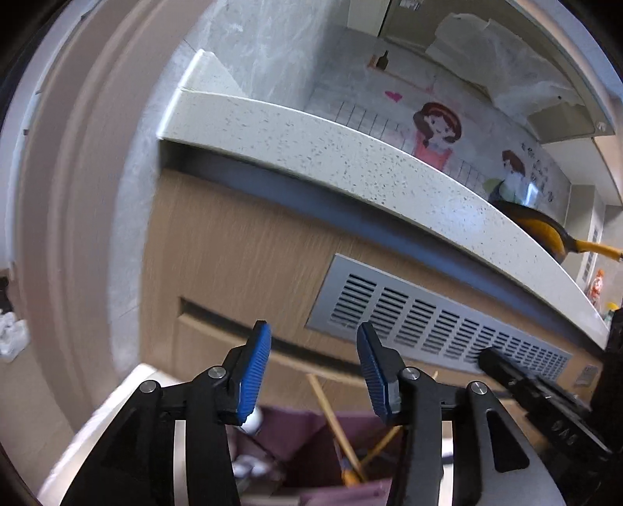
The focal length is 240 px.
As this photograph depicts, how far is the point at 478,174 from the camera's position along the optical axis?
0.705 m

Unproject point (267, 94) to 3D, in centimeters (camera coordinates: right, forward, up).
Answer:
(-8.5, 36.3, 31.6)

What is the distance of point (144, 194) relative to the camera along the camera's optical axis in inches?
7.43

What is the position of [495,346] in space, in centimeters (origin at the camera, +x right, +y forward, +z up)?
(24.5, 23.8, -11.1)

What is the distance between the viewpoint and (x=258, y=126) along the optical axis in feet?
0.560

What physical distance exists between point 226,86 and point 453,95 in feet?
2.887

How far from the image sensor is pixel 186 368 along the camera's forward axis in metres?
0.257

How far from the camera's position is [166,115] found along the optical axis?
0.163 m

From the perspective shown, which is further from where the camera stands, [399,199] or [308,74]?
[308,74]

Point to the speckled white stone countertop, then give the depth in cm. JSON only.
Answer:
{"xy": [312, 144], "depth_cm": 17.4}

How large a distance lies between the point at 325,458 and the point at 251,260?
0.628 ft

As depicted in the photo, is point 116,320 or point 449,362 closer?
point 116,320

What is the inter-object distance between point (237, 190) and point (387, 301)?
0.587 ft

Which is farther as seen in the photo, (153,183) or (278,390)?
(278,390)

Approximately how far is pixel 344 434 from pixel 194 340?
19.3cm

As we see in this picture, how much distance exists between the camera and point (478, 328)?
0.758ft

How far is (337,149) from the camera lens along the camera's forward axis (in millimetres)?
174

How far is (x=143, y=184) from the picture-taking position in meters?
0.180
